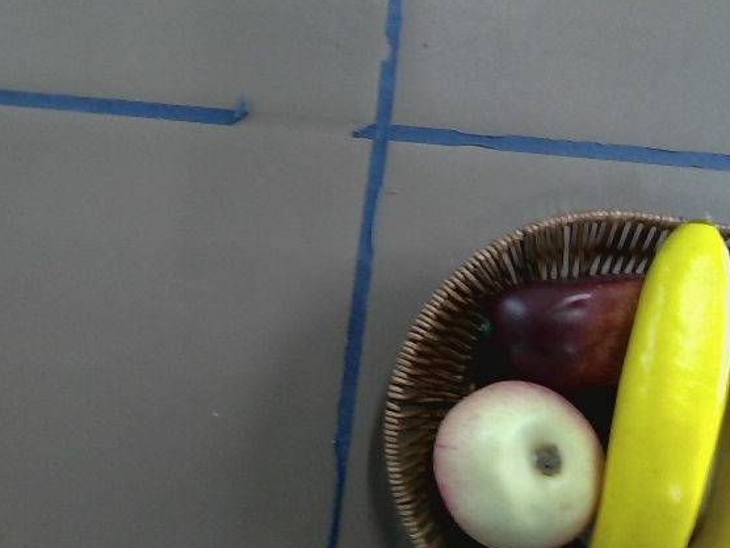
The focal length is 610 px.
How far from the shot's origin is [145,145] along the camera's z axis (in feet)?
1.238

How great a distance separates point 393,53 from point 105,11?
0.187m

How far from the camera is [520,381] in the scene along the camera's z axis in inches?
12.25

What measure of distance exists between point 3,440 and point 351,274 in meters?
0.234

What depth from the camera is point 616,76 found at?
37.2 cm

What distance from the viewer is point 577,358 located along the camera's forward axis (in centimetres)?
29.8

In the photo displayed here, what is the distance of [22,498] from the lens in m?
0.362

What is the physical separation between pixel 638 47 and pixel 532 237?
152 millimetres

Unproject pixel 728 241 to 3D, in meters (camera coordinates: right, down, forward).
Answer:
(0.192, -0.017, 0.324)

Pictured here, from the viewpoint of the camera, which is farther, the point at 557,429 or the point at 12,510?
the point at 12,510

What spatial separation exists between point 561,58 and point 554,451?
236mm

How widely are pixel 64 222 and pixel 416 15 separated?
0.255 metres

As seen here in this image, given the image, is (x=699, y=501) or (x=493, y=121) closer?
(x=699, y=501)

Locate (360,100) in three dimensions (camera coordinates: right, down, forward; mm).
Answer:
(-3, -108, 376)

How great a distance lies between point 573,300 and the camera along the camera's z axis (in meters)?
0.302

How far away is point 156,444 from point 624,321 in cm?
27.1

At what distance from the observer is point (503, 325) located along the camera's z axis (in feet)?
1.011

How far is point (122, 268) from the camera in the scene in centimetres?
37.2

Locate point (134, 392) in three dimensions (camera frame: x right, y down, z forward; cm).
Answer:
(-13.9, 7.2, 36.6)

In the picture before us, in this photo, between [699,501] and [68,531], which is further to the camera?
[68,531]

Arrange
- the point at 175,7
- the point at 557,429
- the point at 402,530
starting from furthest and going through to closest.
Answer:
1. the point at 175,7
2. the point at 402,530
3. the point at 557,429

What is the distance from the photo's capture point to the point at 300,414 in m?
0.362

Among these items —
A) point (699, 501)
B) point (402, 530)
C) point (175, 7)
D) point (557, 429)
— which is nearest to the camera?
point (699, 501)
